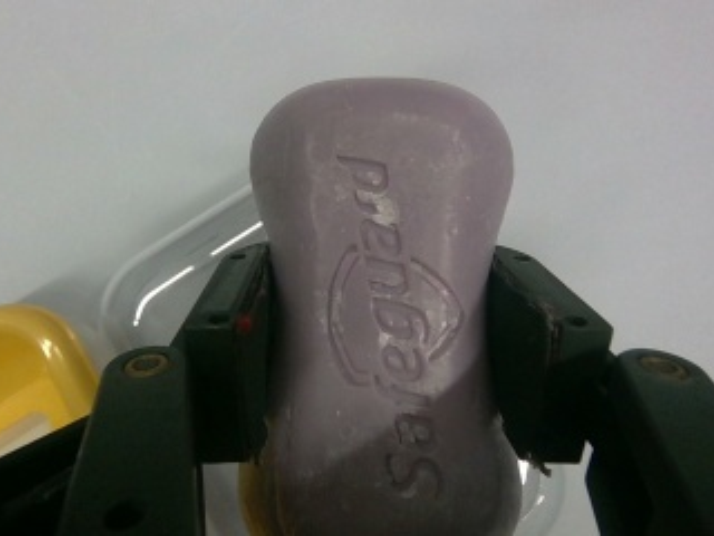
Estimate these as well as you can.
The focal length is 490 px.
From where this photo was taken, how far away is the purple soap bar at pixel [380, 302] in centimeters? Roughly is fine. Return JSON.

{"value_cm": 7}

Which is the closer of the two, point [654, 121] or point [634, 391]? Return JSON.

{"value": "point [634, 391]"}

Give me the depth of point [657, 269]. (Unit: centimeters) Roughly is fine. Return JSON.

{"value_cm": 17}

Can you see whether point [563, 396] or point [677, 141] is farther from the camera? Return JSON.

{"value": "point [677, 141]"}

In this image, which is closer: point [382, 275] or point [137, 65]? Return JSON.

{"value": "point [382, 275]"}

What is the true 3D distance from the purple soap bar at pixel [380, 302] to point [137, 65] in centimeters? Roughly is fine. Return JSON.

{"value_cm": 16}

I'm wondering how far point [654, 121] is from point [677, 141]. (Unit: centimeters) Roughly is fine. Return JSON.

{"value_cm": 1}

